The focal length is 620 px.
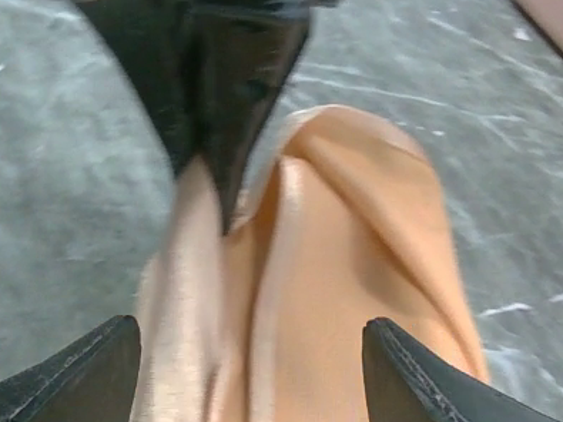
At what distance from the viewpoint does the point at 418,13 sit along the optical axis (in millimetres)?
388

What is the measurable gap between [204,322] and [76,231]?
7.2 centimetres

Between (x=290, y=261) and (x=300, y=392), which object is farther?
(x=290, y=261)

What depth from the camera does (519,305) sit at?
26.8cm

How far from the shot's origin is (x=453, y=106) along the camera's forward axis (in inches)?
13.46

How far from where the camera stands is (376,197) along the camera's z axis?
24.9 cm

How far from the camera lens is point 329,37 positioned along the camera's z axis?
0.35 m

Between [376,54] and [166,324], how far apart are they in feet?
0.75

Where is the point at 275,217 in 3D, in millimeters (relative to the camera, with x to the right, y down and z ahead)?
(-2, 3, 237)

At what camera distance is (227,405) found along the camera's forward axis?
19.6cm

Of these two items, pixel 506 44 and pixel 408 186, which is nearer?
pixel 408 186

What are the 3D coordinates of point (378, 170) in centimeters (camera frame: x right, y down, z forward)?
(3.9, -1.6, 25.4)

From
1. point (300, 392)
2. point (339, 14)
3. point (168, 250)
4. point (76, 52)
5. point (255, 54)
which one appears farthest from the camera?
point (339, 14)

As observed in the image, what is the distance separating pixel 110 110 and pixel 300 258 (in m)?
0.11

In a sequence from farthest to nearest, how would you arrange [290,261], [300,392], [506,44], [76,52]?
[506,44]
[76,52]
[290,261]
[300,392]

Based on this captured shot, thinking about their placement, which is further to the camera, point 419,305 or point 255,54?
point 419,305

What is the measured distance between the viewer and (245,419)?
0.20 meters

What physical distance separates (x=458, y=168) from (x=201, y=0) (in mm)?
220

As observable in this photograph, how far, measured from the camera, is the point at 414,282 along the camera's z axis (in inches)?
9.57

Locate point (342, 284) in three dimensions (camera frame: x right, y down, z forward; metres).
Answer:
(0.023, 0.028, 0.236)

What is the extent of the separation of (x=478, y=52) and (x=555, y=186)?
102 millimetres

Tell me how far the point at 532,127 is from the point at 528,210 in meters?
0.07

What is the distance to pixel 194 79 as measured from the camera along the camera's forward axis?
15.8 cm
